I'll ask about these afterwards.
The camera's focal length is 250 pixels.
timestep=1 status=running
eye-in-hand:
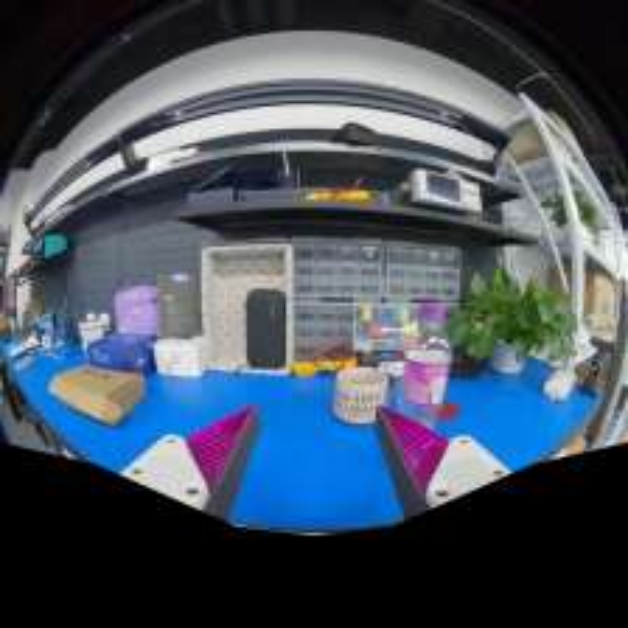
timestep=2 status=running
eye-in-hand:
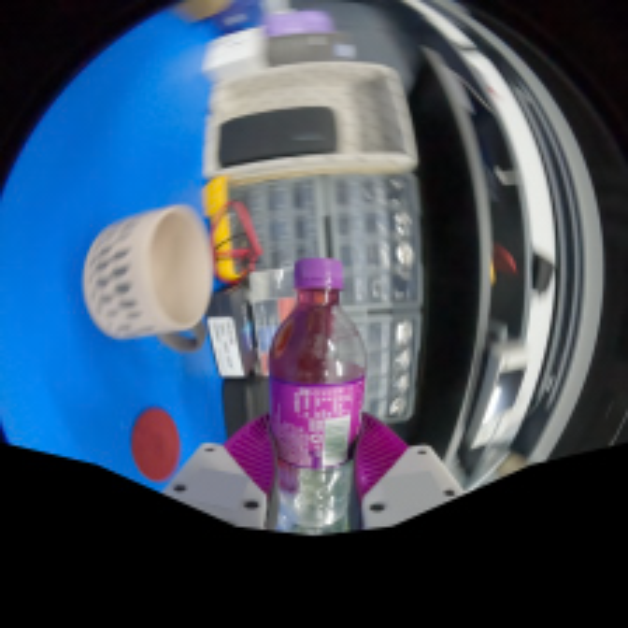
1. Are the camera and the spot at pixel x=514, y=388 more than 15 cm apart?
yes
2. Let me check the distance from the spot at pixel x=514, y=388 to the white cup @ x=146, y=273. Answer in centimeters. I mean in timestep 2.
52.5 cm
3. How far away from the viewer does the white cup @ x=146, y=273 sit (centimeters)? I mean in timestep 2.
11.6 cm
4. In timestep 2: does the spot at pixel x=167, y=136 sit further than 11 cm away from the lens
yes
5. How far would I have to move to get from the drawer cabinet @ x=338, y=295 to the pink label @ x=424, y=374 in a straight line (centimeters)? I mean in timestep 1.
48.5 cm
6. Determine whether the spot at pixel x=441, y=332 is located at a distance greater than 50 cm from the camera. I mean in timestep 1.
no
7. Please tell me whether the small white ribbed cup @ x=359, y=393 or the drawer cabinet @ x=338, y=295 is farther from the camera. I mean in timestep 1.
the drawer cabinet
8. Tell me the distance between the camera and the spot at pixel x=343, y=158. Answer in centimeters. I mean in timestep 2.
32.3 cm
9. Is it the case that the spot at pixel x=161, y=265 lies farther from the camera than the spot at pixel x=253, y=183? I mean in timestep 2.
no
